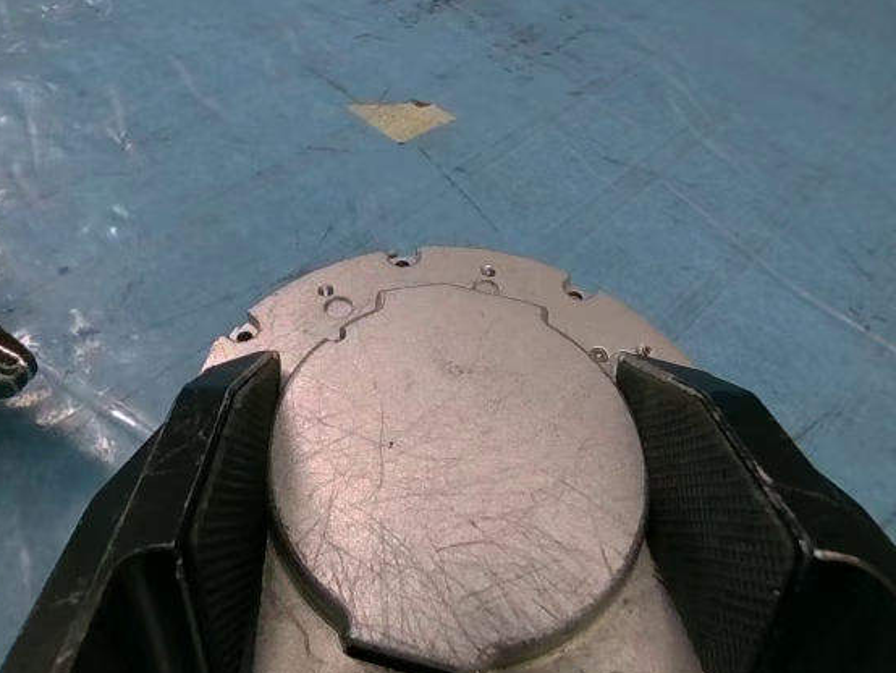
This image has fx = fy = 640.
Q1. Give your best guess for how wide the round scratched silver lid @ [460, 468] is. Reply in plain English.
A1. The round scratched silver lid @ [460, 468] is roughly 55mm across.

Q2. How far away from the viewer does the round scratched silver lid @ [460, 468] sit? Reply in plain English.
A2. The distance between the camera and the round scratched silver lid @ [460, 468] comes out to 90mm.

